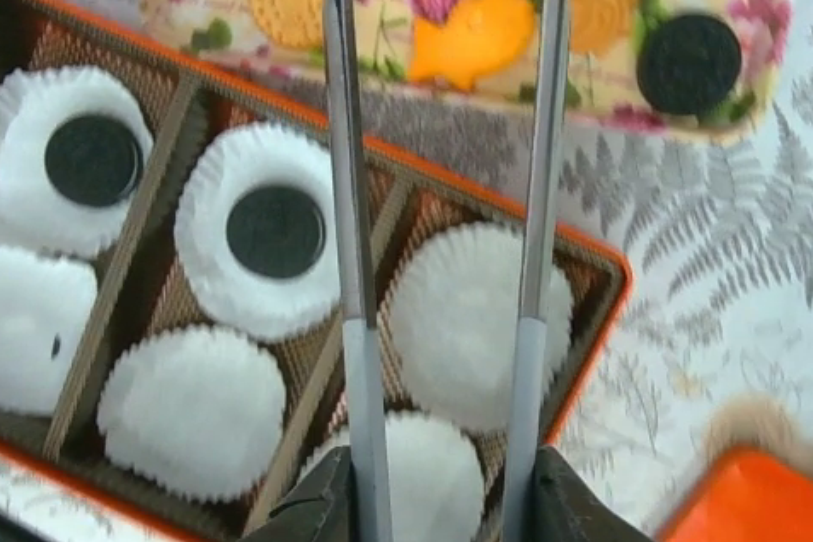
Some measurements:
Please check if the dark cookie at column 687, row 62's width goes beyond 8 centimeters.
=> no
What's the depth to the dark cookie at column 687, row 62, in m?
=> 0.330 meters
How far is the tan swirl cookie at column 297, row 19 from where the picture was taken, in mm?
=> 342 millimeters
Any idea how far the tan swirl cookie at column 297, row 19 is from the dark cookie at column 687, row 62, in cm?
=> 18.0 centimeters
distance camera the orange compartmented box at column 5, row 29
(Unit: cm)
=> 33.9 centimeters
